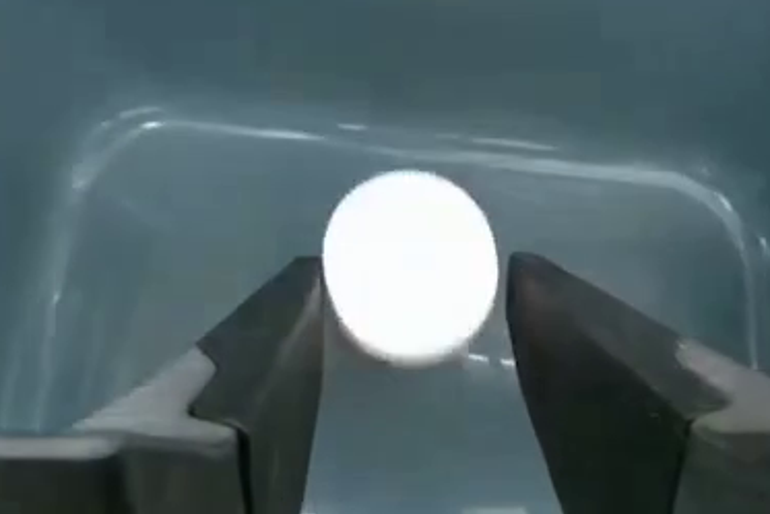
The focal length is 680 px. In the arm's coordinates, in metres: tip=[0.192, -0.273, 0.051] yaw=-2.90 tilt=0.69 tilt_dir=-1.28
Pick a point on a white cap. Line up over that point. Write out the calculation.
White cap: pixel (411, 267)
Going straight down, the gripper lands at: (431, 290)
Gap right in the picture ~ -0.004 m
Gap up in the picture ~ 0.002 m
Picture right, in the arm's axes = (cos(yaw), sin(yaw)) = (cos(-2.90), sin(-2.90)) = (-0.971, -0.239)
Picture up, in the arm's axes = (-sin(yaw), cos(yaw)) = (0.239, -0.971)
Move = gap right * picture right + gap up * picture up = -0.004 * (-0.971, -0.239) + 0.002 * (0.239, -0.971) = (0.004, -0.001) m
New position = tip + move = (0.192, -0.273) + (0.004, -0.001) = (0.196, -0.274) m
Distance to move = sqrt(0.004**2 + (-0.001)**2) = 0.004 m
Lined up before the move (within 0.02 m)? 0.004 < 0.02, so yes
